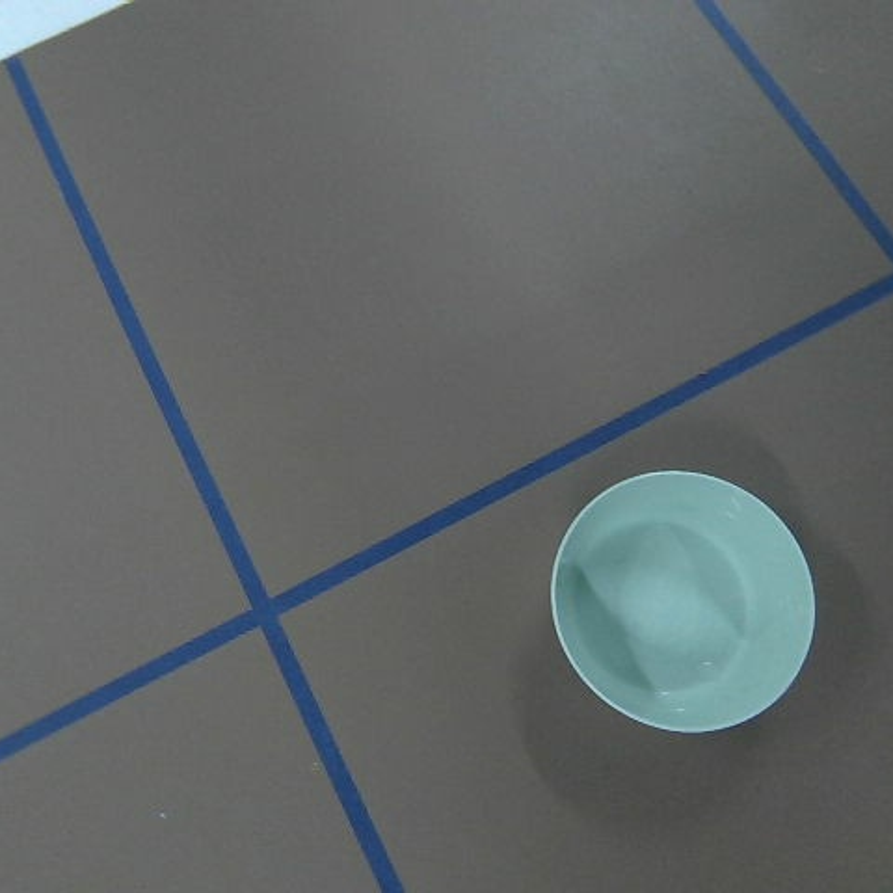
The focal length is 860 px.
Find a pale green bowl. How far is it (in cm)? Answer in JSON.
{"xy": [681, 581], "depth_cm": 43.3}
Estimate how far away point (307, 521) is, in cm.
48.0
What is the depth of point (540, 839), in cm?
42.8
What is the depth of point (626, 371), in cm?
48.3
